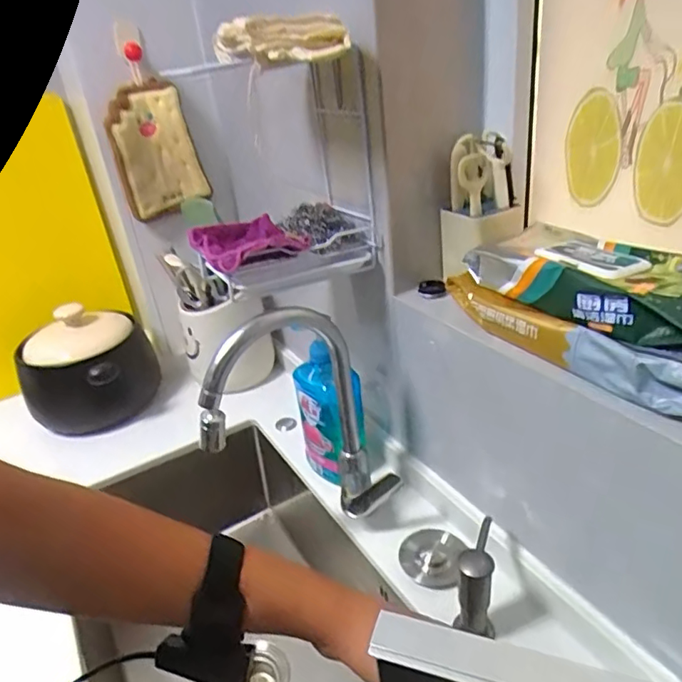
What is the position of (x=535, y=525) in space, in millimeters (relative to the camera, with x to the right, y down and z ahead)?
(242, 230, 690)

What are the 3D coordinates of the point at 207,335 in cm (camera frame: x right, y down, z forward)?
(-24.8, -1.0, 103.1)

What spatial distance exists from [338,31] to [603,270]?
33.6 centimetres

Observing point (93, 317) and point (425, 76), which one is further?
point (93, 317)

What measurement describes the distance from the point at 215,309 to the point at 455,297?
50.4 centimetres

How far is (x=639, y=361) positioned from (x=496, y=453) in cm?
28.8

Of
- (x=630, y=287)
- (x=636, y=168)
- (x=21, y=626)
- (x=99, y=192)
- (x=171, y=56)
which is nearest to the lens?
(x=630, y=287)

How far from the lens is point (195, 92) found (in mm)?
1008

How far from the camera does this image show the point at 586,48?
1.911 feet

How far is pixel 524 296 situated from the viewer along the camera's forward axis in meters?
0.564

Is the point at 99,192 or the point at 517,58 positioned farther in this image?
the point at 99,192

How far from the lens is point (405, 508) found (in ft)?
2.652

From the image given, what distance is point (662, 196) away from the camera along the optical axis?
0.611 metres

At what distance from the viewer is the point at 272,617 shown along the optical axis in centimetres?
39.7

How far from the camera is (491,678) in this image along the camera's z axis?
29.8 cm

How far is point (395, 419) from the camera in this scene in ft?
2.811

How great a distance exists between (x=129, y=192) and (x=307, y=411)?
20.65 inches

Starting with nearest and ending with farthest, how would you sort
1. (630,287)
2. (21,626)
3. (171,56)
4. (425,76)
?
1. (630,287)
2. (21,626)
3. (425,76)
4. (171,56)

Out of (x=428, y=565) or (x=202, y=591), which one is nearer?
(x=202, y=591)

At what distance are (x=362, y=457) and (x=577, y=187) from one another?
1.453 feet

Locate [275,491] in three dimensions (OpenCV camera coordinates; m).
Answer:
(-0.128, 0.291, 1.074)

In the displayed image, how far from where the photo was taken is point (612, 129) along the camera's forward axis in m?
0.559

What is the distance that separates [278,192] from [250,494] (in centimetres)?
57.3
